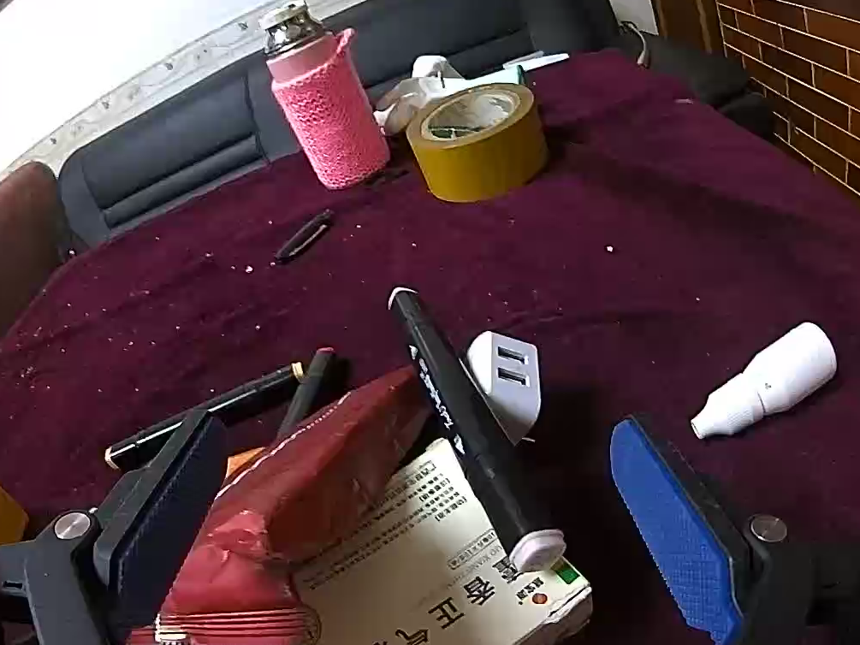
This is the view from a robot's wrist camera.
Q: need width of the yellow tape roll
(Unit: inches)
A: About 3.9 inches.
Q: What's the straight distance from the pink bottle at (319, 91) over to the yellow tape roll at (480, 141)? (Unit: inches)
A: About 6.8 inches.
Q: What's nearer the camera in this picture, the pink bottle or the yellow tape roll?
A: The yellow tape roll.
